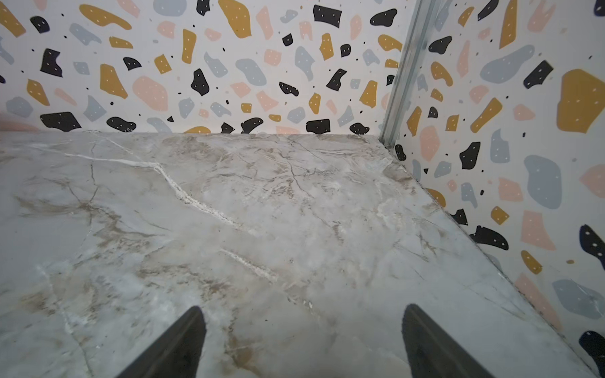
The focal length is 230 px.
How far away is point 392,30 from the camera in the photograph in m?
0.432

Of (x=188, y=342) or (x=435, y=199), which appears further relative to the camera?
(x=435, y=199)

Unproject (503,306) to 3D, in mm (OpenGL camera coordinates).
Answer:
(193, -105, -217)

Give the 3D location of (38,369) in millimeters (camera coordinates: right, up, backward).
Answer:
(-177, -113, -154)

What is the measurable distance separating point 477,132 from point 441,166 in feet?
0.260

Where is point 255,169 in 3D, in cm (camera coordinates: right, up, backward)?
(-7.5, 2.9, -36.3)

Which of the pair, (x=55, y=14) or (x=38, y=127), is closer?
(x=55, y=14)

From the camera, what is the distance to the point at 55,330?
0.563 ft

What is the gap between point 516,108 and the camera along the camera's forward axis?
29.1cm

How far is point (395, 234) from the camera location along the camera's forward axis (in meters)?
0.277

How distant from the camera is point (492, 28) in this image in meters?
0.317

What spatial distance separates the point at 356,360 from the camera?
0.567 feet

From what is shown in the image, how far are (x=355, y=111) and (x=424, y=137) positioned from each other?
0.153 metres

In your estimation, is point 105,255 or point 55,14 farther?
point 55,14

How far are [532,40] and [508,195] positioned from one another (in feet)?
0.590

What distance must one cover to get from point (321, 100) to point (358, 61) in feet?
0.328

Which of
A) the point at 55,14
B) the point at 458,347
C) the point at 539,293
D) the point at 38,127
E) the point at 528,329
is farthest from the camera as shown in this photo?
the point at 38,127

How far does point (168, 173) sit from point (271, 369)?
0.930 ft

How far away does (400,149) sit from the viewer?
52.1 centimetres

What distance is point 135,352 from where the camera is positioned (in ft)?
0.542

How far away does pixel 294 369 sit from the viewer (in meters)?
0.165

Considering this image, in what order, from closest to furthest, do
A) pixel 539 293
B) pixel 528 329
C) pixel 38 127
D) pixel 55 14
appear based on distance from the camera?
1. pixel 528 329
2. pixel 539 293
3. pixel 55 14
4. pixel 38 127

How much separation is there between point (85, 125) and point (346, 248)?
1.758 feet
